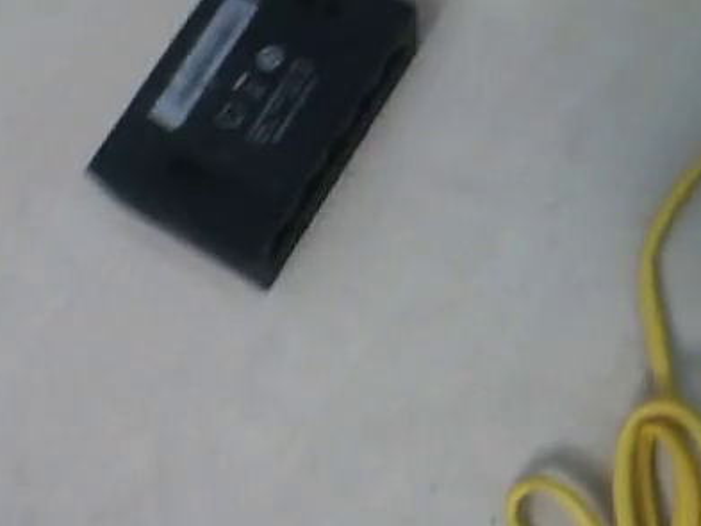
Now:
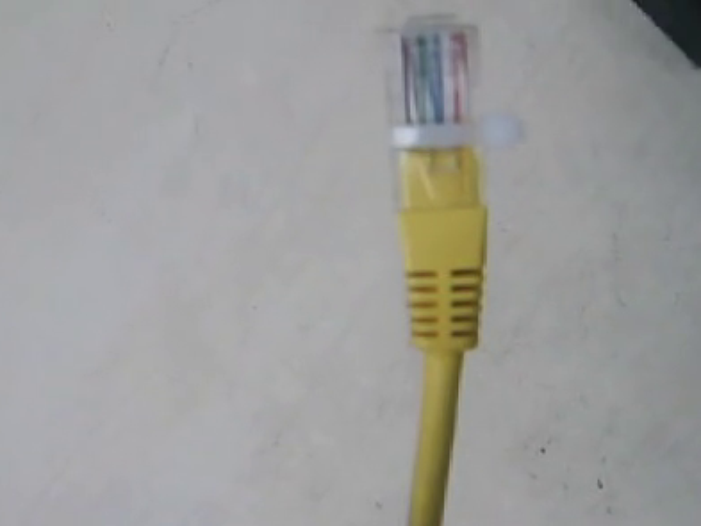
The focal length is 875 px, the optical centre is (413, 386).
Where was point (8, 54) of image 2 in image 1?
out of view
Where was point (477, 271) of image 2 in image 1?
moved
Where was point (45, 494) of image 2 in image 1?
out of view
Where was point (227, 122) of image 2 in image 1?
out of view
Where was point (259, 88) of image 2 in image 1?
out of view
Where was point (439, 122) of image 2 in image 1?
out of view
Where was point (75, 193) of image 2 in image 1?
out of view
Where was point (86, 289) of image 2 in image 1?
out of view
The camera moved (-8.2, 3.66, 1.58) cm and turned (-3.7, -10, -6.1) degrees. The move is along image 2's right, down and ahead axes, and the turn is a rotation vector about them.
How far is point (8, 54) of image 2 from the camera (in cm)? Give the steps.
Same point in image 1: out of view, so can't triangulate
Depth by eye ≈ 28.4 cm
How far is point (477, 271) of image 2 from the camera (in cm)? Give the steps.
Same point in image 1: it moved, so can't triangulate
Depth by eye ≈ 10.4 cm
